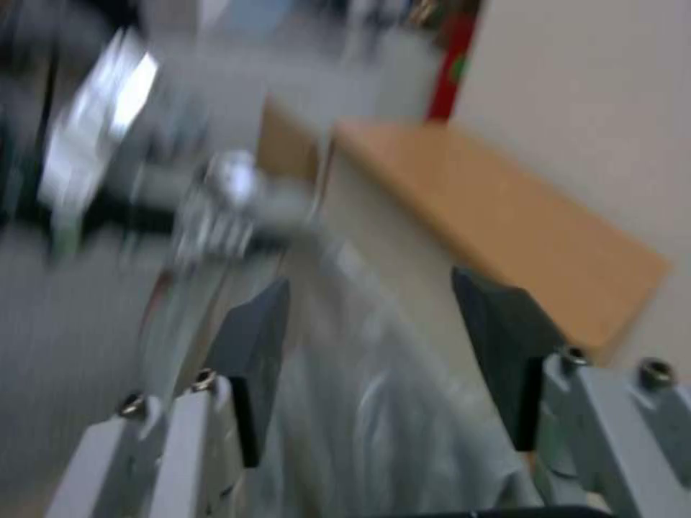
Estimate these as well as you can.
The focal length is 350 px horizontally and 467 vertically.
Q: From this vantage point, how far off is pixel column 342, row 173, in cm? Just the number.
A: 53.8
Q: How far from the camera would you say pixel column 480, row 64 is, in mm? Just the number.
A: 704
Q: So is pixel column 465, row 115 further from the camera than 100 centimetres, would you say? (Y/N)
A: N
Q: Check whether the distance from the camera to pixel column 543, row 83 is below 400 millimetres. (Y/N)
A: N
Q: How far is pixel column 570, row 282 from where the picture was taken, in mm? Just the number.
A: 377
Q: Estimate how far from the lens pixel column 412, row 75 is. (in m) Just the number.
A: 1.095
